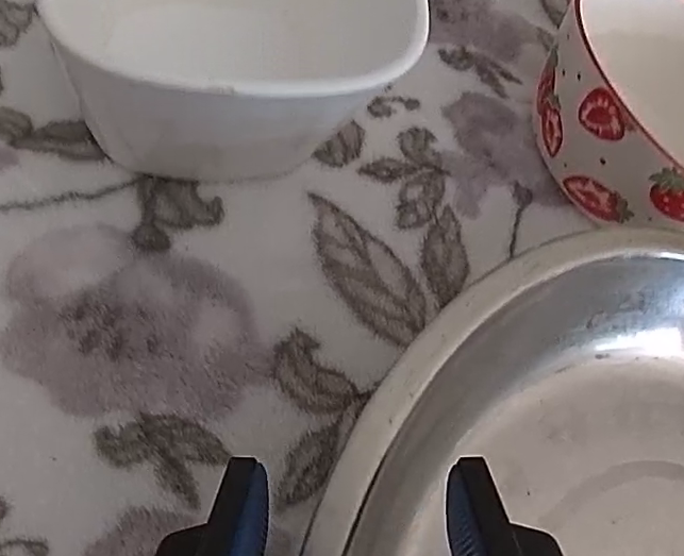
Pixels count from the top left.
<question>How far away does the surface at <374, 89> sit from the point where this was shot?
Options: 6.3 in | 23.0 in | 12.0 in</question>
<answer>6.3 in</answer>
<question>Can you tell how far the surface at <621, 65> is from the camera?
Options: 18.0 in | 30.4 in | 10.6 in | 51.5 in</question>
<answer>10.6 in</answer>
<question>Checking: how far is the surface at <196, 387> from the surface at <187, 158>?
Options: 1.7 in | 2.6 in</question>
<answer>2.6 in</answer>
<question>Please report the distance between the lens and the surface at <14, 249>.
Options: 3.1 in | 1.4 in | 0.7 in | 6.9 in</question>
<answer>6.9 in</answer>
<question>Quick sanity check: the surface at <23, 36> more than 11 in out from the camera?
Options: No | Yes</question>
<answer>No</answer>
